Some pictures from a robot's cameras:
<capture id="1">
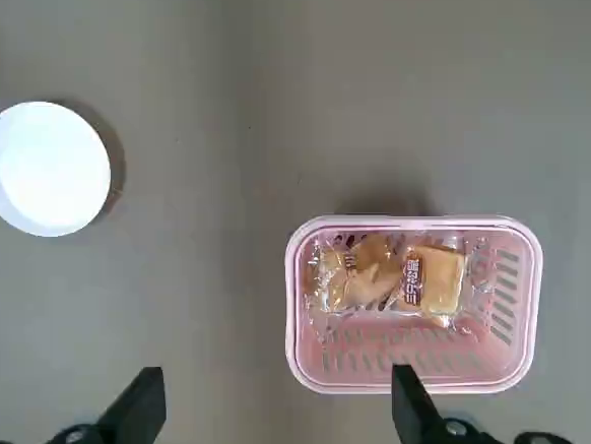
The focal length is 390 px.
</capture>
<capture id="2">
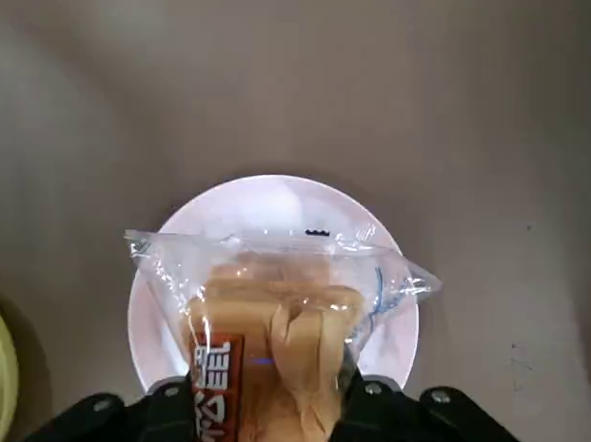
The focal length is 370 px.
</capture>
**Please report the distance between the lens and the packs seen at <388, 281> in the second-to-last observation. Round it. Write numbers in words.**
twenty inches

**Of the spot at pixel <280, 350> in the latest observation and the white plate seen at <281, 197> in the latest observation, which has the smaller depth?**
the spot at pixel <280, 350> in the latest observation

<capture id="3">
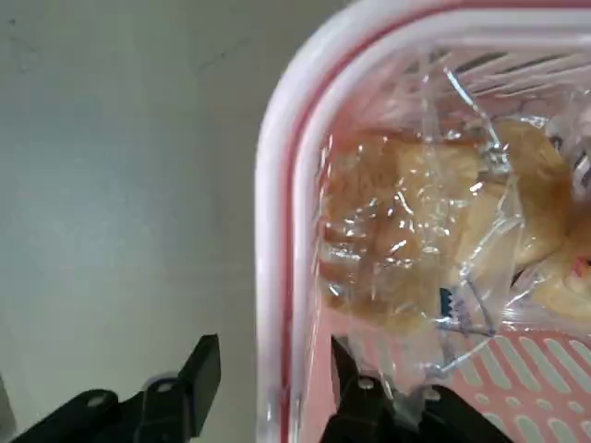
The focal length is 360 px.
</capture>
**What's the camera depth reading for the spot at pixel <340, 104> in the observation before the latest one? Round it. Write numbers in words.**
ten inches

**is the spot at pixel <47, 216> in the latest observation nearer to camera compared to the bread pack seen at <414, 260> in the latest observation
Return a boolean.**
false

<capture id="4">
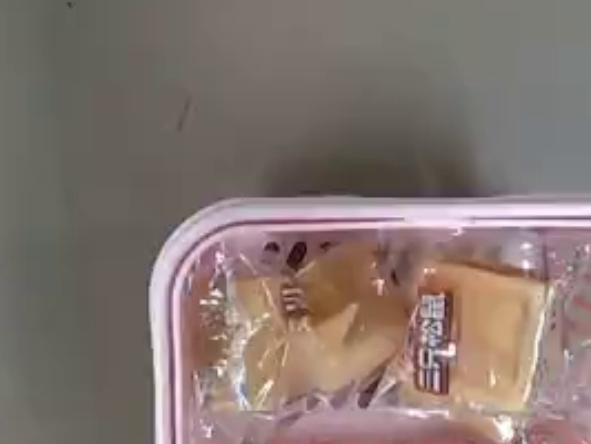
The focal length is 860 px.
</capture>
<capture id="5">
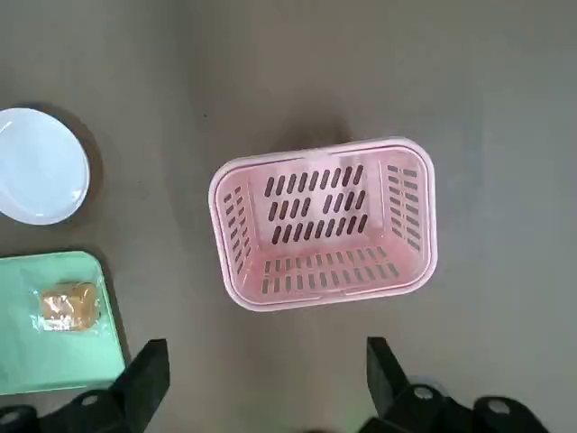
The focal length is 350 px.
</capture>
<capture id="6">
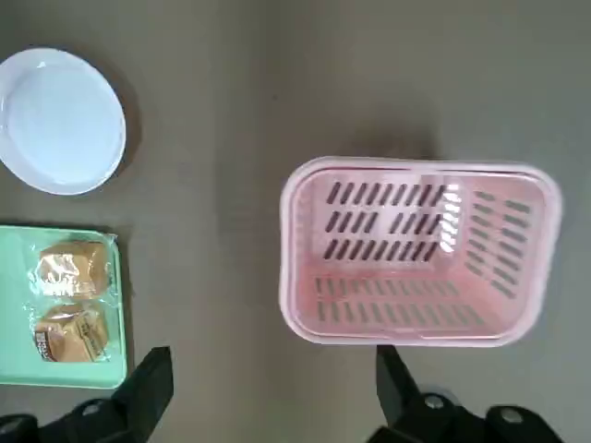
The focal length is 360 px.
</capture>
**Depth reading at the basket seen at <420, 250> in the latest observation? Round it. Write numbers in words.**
twenty inches

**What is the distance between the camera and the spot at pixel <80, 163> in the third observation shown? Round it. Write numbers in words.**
ten inches

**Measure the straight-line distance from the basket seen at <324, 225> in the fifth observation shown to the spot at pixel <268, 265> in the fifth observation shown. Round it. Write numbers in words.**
five inches

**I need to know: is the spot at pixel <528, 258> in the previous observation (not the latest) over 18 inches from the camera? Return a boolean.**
true

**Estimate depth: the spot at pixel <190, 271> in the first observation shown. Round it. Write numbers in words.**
twenty-three inches

